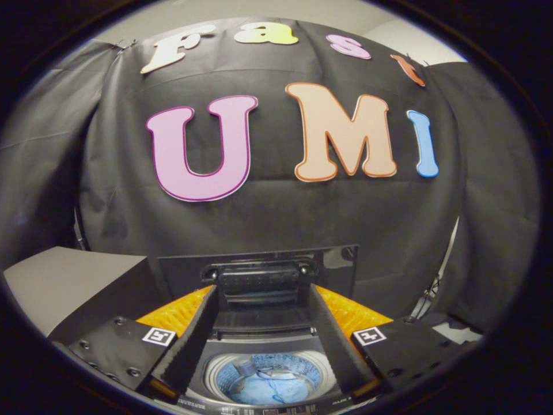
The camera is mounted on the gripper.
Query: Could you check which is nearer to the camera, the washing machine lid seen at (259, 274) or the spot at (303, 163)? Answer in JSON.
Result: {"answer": "washing machine lid seen at (259, 274)"}
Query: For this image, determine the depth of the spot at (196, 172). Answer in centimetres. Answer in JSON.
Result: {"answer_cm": 42.4}
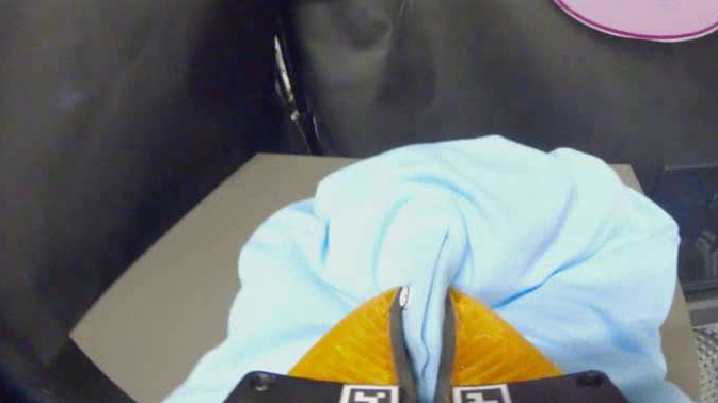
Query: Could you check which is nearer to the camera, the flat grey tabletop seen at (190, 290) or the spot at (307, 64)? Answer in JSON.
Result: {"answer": "flat grey tabletop seen at (190, 290)"}
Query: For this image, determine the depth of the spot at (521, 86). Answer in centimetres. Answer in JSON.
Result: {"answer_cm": 38.3}
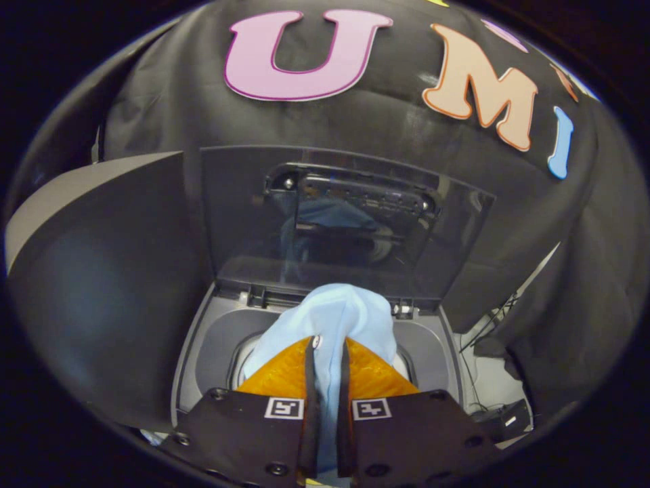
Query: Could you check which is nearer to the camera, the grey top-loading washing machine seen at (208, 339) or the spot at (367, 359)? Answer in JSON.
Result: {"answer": "spot at (367, 359)"}
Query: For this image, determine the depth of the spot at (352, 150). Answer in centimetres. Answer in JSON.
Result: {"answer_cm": 35.9}
